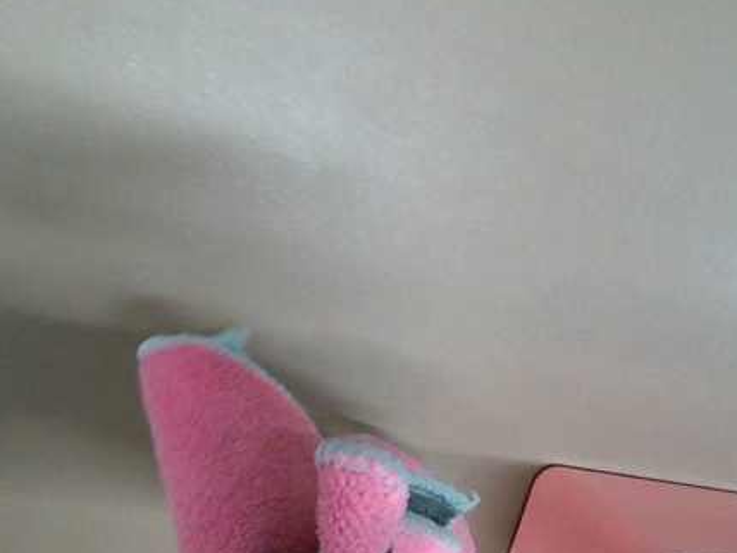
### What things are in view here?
A blue-edged pink cloth, a salmon-pink item with a dark edge, and a plain greyish surface

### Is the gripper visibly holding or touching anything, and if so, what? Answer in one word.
Nothing

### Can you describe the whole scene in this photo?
A fuzzy pink cloth with pale blue edging stands folded or bunched up at the bottom of the view, against a plain greyish surface. A flat salmon-pink shape with a rounded corner and a dark edge is partly visible in the lower right. Soft shadows fall across the left side of the surface.

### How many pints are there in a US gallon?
There are 8 pints in a US gallon.

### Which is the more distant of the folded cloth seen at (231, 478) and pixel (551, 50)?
pixel (551, 50)

